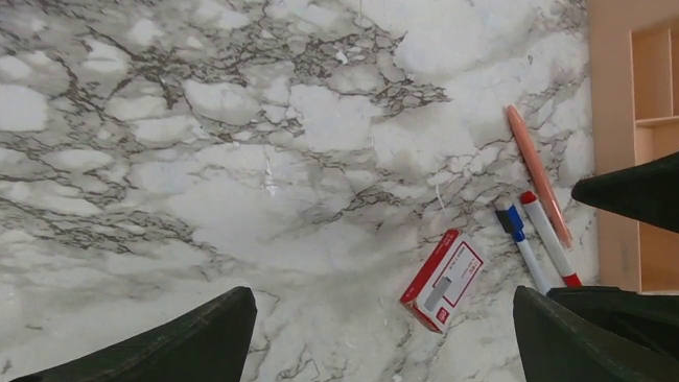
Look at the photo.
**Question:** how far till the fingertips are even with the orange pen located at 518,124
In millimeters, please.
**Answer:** 232 millimeters

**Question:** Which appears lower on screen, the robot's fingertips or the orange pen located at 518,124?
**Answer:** the robot's fingertips

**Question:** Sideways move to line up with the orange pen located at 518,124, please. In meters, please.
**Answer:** right 0.10 meters

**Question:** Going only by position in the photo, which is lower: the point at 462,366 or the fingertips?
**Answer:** the point at 462,366

